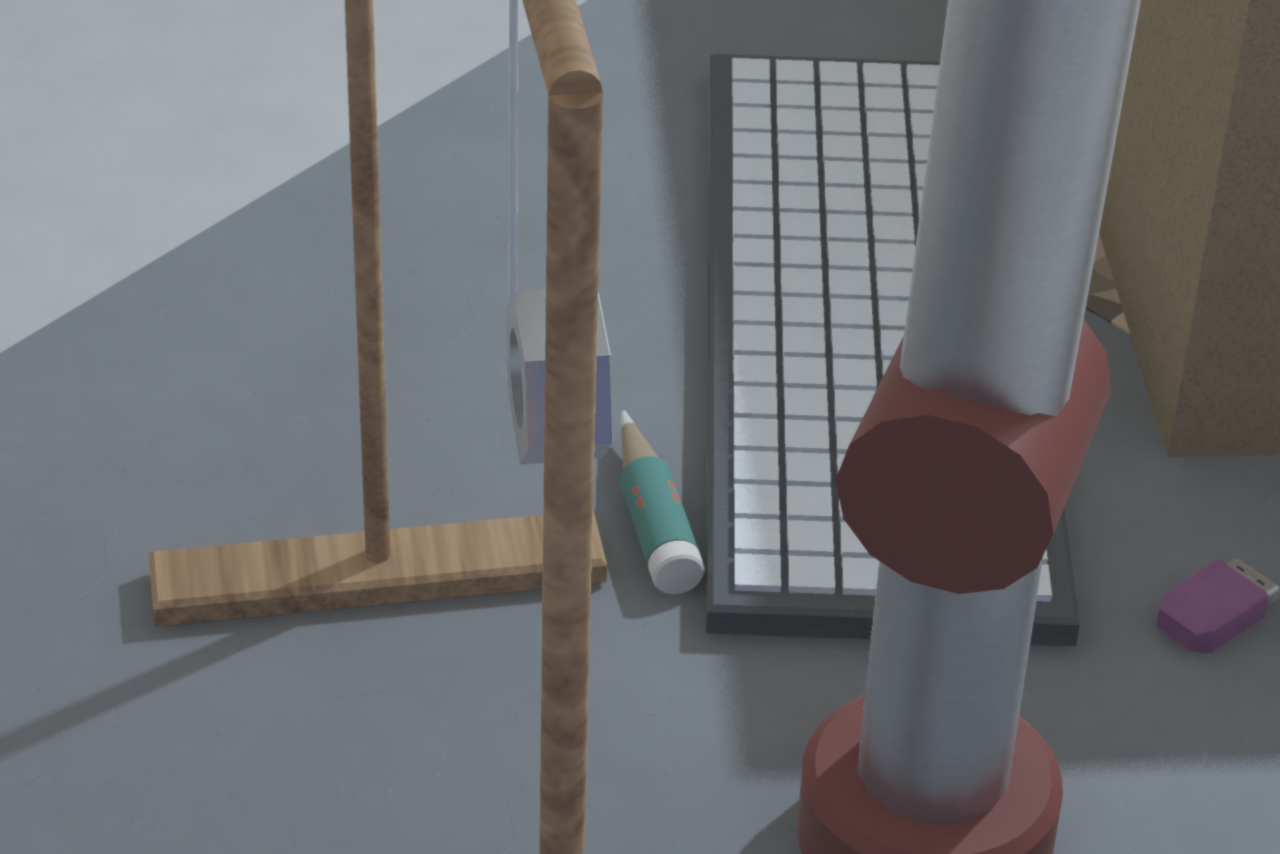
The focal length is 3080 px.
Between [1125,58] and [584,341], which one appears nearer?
[584,341]

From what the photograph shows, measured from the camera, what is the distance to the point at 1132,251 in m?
1.214

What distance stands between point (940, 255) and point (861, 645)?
272mm

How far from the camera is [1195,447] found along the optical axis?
3.813 feet

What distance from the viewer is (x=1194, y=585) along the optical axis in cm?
109.0

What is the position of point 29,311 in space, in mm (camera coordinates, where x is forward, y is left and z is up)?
(2194, 435, 82)

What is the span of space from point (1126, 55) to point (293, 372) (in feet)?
1.550

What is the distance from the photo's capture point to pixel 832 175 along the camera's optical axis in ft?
4.173

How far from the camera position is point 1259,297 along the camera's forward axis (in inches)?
44.02

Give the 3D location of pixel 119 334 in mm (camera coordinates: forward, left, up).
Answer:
(1204, 204, 36)

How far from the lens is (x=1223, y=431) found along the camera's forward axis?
115.8 centimetres

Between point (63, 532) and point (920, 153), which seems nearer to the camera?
point (63, 532)

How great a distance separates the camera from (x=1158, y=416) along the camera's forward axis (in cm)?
117.7

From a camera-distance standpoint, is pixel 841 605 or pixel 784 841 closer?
pixel 784 841

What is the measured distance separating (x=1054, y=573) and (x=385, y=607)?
0.237 meters

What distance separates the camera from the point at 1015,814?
971mm

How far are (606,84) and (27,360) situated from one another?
30.1 cm

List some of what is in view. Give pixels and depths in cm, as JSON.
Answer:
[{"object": "plug", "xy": [1215, 605], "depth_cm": 108.2}]
